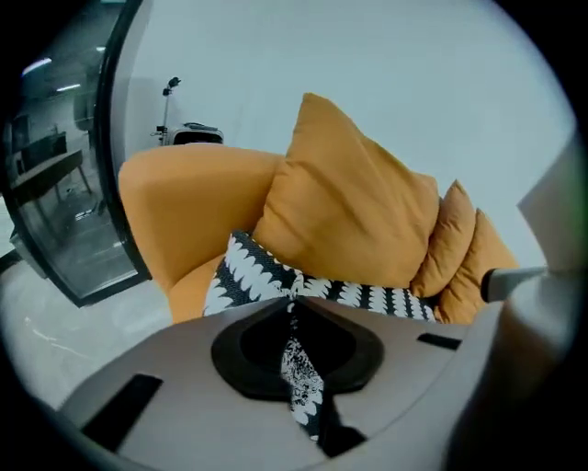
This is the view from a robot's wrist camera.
Q: i need the depth for the surface at <213, 216>
Give it in inches. Format: JSON
A: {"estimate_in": 7.9}
Q: which is nearer, the surface at <306, 103> or the surface at <178, 257>
Format: JSON
A: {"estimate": "surface at <178, 257>"}
Q: In this picture, how far from the camera is the surface at <276, 246>? Give it in inches. Format: JSON
A: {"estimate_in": 8.9}
Q: Range to the surface at <309, 183>? Give it in inches. Format: JSON
A: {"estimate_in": 8.7}
